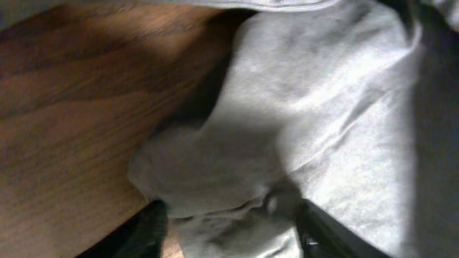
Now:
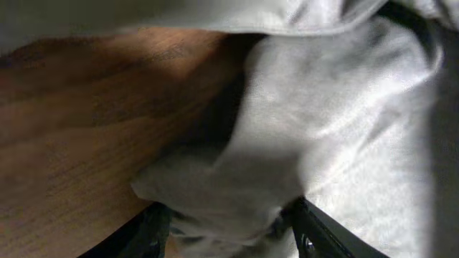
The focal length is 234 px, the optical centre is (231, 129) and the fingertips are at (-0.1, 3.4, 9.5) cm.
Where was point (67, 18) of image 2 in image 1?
out of view
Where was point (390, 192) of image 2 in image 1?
[374, 169]
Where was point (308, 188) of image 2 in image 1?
[294, 160]
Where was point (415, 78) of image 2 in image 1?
[396, 55]
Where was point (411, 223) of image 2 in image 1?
[393, 199]
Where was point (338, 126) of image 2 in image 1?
[319, 98]
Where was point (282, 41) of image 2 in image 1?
[269, 18]
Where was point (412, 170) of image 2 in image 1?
[395, 147]
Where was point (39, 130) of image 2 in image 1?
[39, 103]
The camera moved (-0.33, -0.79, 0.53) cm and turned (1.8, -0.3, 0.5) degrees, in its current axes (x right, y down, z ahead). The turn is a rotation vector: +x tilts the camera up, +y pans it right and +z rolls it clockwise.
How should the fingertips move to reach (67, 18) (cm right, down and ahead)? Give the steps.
Same point in image 1: out of view, so can't triangulate
Depth: about 9.0 cm
Right of the camera = (x - centre x) * depth / focal length = (67 - 231) * 9.0 / 234 = -6.3 cm
Down from the camera = (y - centre y) * depth / focal length = (18 - 129) * 9.0 / 234 = -4.3 cm
From the fingertips = (right, down, depth) - fingertips = (-6.3, -4.3, 9.0) - (-0.1, 3.4, 9.5) = (-6.2, -7.7, -0.5) cm
Is that point where the fingertips would close? no
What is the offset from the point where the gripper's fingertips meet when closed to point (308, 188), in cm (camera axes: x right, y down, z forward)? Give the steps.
Same point in image 1: (294, 160)
Lens distortion: small
Corrected for the turn = (294, 160) rotated by (-1.8, 0.3, -0.5) degrees = (296, 167)
Shift in y = 167 - 188 = -21 px
Pixels from centre = 167 - 129 = 38 px
Depth = (focal length * move down - pixels from centre * move ahead) / shift = (234 * (-0.79) - 38 * 0.53) / (-21) = (-184.86 - 20.14) / (-21) = -205 / (-21) = 9.8 cm
Right of the camera = (x - centre x) * depth / focal length = (308 - 231) * 9.8 / 234 = 3.2 cm
Down from the camera = (y - centre y) * depth / focal length = (188 - 129) * 9.8 / 234 = 2.5 cm
From the fingertips = (right, down, depth) - fingertips = (3.2, 2.5, 9.8) - (-0.1, 3.4, 9.5) = (3.3, -0.9, 0.3) cm
Is that point where the fingertips would close? maybe
